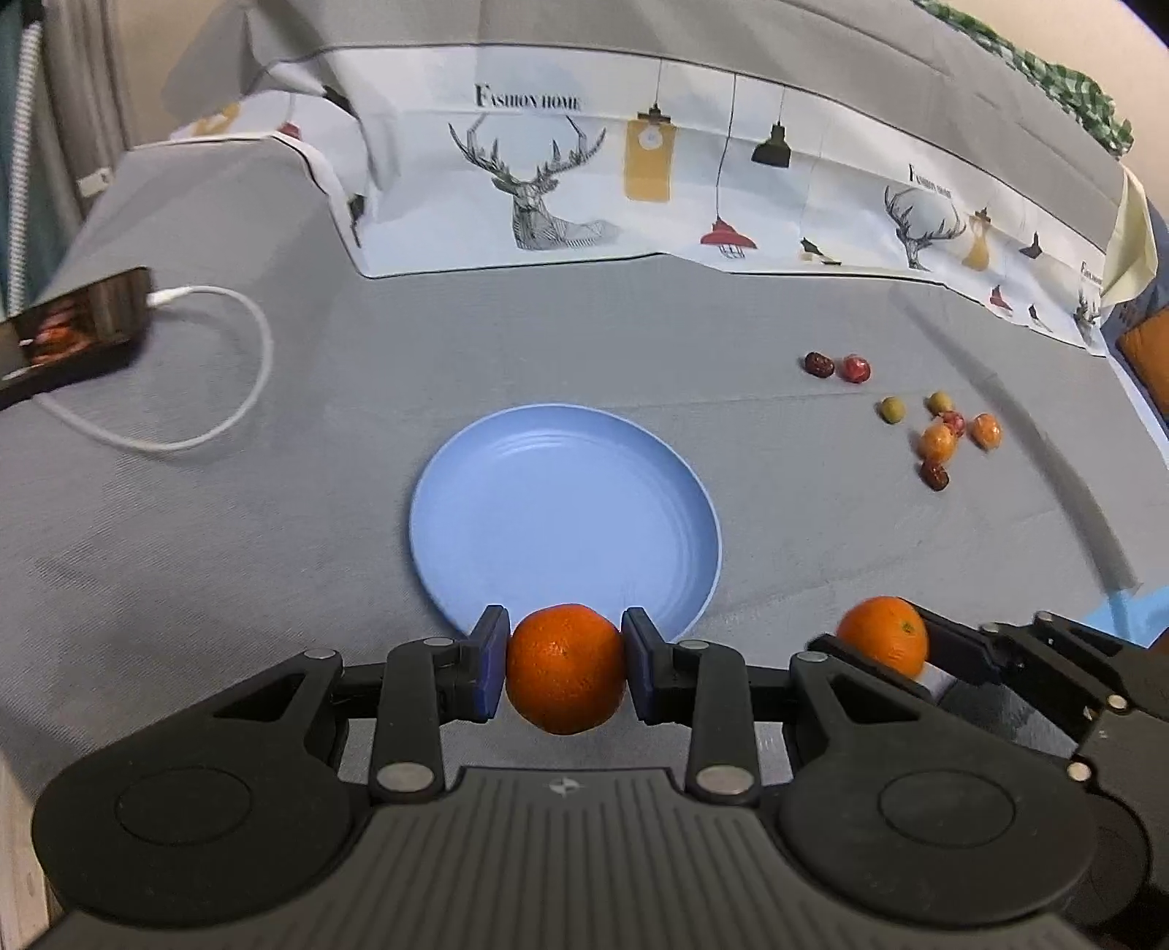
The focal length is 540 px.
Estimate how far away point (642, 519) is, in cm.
36.8
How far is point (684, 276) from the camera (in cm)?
55.9
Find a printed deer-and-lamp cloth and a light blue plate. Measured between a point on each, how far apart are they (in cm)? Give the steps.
Printed deer-and-lamp cloth: pixel (658, 183), depth ≈ 60.5 cm
Light blue plate: pixel (563, 512), depth ≈ 36.4 cm
Gap across the image ≈ 41.7 cm
Depth gap = 60.5 − 36.4 = 24.1 cm
Straight-line distance = √(gap across the image² + depth gap²) = √(41.7² + 24.1²) = 48.2 cm
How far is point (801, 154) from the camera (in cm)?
57.7
